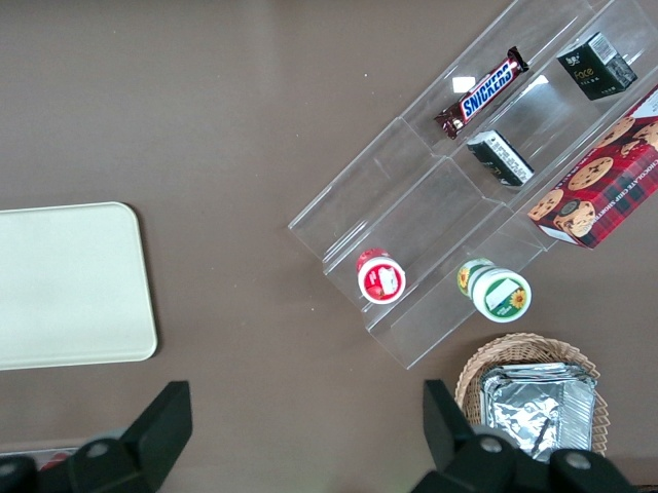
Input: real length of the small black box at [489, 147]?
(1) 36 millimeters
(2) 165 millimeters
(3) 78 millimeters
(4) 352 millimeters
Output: 3
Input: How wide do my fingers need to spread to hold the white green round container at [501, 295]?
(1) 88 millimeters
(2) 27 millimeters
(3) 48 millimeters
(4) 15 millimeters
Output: 3
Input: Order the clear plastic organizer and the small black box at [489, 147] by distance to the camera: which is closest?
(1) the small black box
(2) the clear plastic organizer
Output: 1
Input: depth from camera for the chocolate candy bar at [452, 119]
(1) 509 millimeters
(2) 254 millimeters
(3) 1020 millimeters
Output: 1
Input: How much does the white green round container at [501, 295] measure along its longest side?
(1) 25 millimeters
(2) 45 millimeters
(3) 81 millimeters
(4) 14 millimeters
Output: 3
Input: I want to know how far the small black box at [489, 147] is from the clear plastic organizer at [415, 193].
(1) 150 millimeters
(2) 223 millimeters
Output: 1
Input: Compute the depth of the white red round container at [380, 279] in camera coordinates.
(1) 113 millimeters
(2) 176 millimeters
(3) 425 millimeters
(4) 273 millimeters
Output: 3
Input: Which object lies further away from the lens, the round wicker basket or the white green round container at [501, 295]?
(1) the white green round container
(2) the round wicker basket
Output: 2
